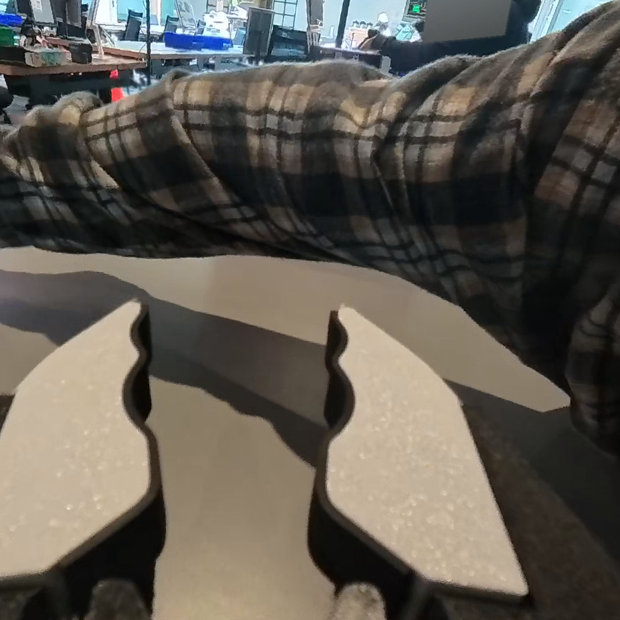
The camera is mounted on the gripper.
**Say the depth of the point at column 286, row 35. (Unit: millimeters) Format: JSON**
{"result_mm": 4034}

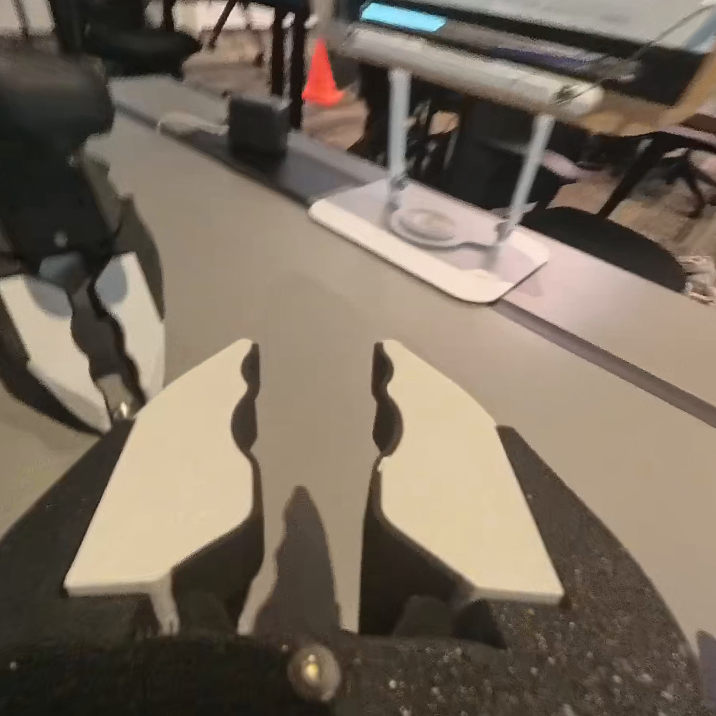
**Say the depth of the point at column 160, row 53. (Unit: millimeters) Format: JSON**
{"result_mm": 2028}

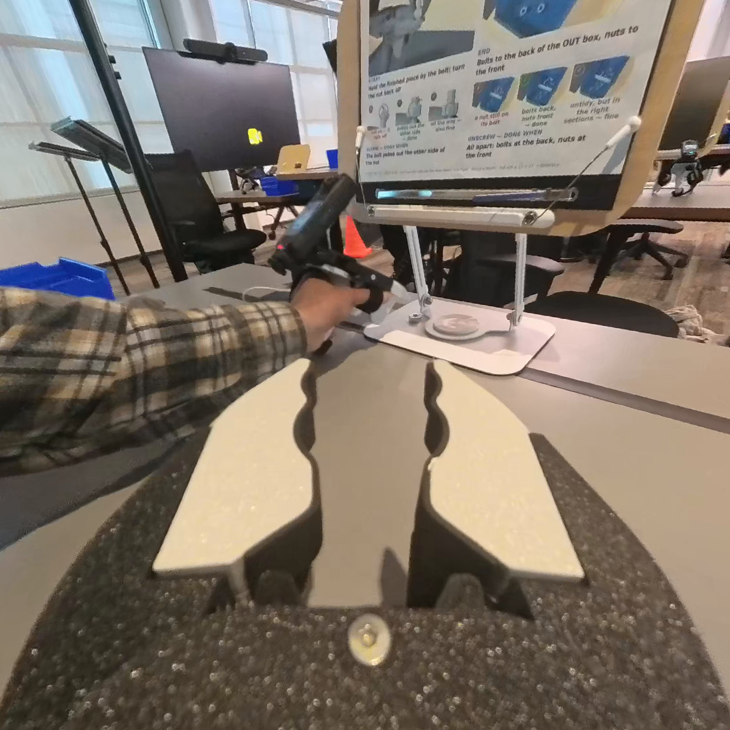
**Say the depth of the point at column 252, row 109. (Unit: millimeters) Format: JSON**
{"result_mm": 4208}

